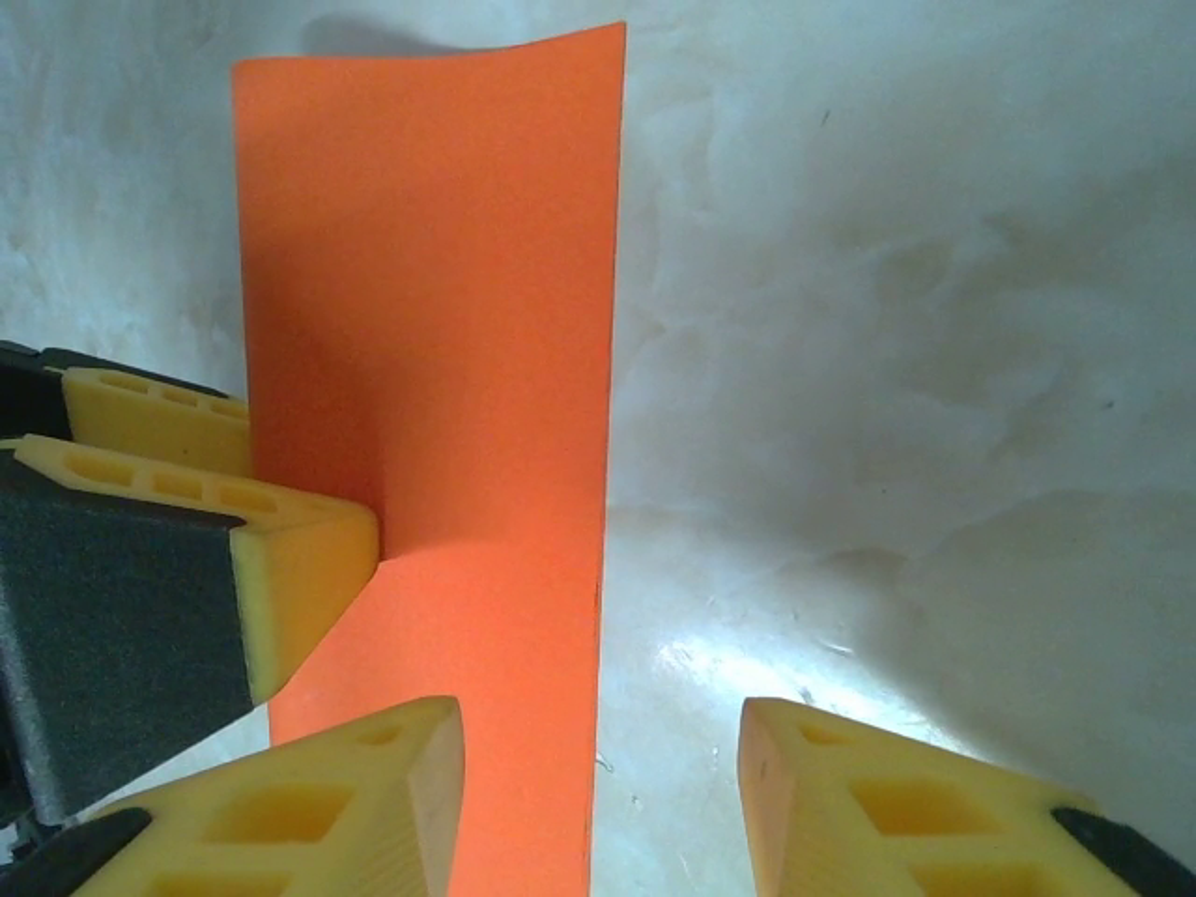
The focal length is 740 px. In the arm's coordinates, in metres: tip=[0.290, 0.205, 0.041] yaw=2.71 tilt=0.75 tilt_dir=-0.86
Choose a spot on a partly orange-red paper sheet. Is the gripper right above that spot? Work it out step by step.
Partly orange-red paper sheet: pixel (430, 197)
Where the gripper would land: (730, 653)
Error right in the image ≈ -0.064 m
Error up in the image ≈ 0.076 m
Image right, in the arm's axes = (cos(yaw), sin(yaw)) = (cos(2.71), sin(2.71)) = (-0.908, 0.418)
Image up, in the arm's axes = (-sin(yaw), cos(yaw)) = (-0.418, -0.908)
Move = error right · image right + error up · image up = -0.064 · (-0.908, 0.418) + 0.076 · (-0.418, -0.908) = (0.026, -0.096) m
Target = tip + move = (0.290, 0.205) + (0.026, -0.096) = (0.316, 0.109) m
Distance to move = √(0.026² + (-0.096)²) = 0.099 m
Lined up (within 0.02 m)? 0.099 ≥ 0.02, so no
